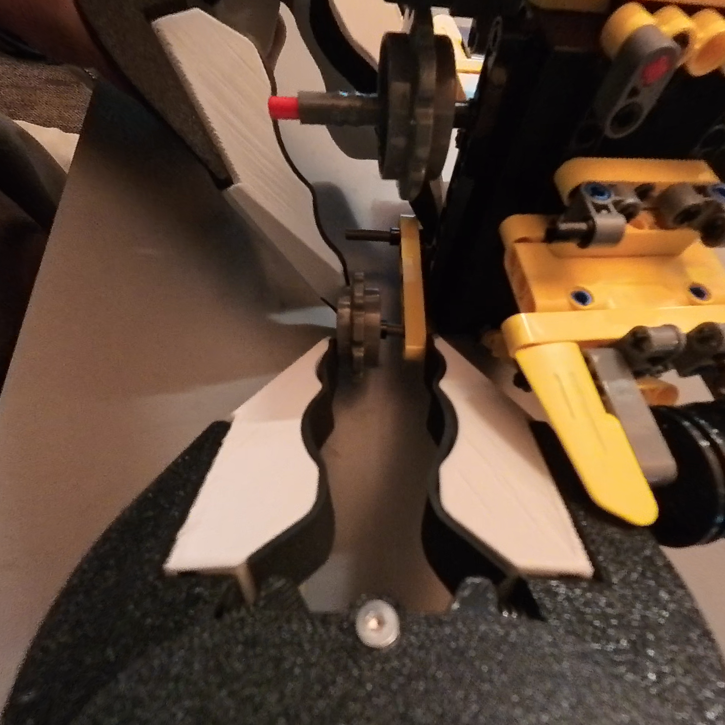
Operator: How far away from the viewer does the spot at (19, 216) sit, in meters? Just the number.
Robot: 0.228
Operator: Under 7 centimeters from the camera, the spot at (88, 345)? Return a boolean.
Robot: false
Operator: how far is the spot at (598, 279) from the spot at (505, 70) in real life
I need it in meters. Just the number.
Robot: 0.051
